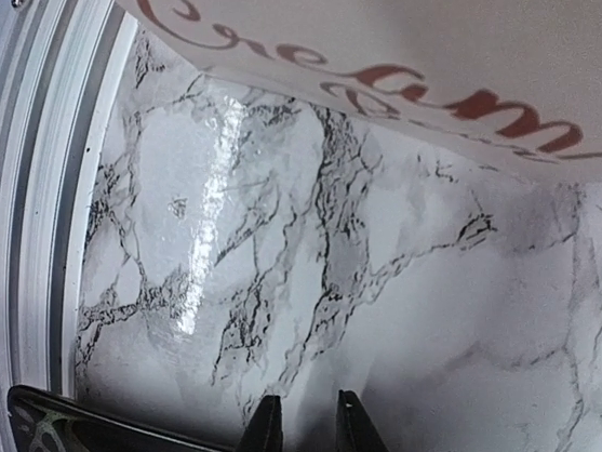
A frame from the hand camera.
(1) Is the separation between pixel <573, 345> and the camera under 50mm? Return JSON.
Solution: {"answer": false}
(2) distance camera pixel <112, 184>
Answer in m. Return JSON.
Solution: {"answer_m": 0.118}
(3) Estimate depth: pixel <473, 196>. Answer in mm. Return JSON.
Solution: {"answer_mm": 105}
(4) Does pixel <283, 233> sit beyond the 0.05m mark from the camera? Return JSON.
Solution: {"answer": true}
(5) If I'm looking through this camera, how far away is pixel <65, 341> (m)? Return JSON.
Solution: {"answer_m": 0.130}
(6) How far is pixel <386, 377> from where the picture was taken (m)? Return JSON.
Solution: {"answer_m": 0.114}
